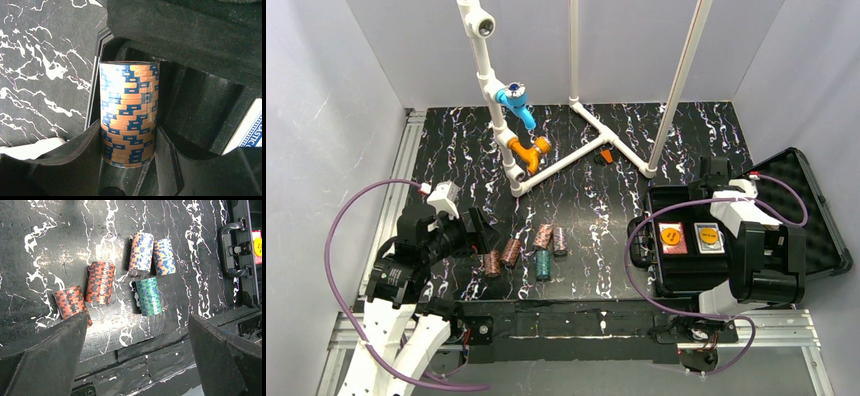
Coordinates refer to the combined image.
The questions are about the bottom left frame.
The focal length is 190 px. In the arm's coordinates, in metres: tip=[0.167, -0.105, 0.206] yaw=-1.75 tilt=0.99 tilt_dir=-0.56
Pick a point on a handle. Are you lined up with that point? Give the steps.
Handle: pixel (230, 252)
Spot straight below the gripper: (82, 306)
Offset right in the image ≈ 0.348 m
Offset up in the image ≈ 0.127 m
Image right, in the arm's axes = (cos(yaw), sin(yaw)) = (cos(-1.75), sin(-1.75)) = (-0.178, -0.984)
Image up, in the arm's axes = (-sin(yaw), cos(yaw)) = (0.984, -0.178)
Move = offset right * image right + offset up * image up = 0.348 * (-0.178, -0.984) + 0.127 * (0.984, -0.178) = (0.063, -0.365) m
Goal = tip + move = (0.167, -0.105) + (0.063, -0.365) = (0.230, -0.470) m
Distance to move = sqrt(0.063^2 + (-0.365)^2) = 0.370 m
Lined up (within 0.02 m)? 0.370 >= 0.02, so no
